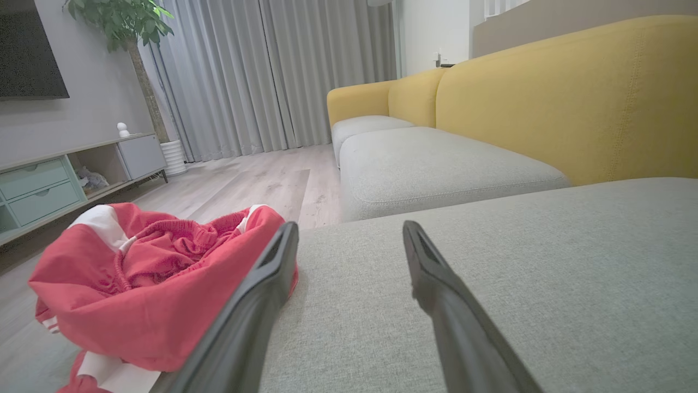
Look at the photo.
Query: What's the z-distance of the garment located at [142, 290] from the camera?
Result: roughly 180 millimetres
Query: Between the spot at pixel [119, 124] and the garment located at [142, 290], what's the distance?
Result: roughly 3026 millimetres
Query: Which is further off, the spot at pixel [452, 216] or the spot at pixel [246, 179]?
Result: the spot at pixel [246, 179]
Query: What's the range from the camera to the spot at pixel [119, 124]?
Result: roughly 2343 millimetres
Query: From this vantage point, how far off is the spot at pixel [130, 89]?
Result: roughly 2699 millimetres
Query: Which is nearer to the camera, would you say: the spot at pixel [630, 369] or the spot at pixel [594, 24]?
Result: the spot at pixel [630, 369]
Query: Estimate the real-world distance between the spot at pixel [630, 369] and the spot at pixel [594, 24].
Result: roughly 1239 millimetres
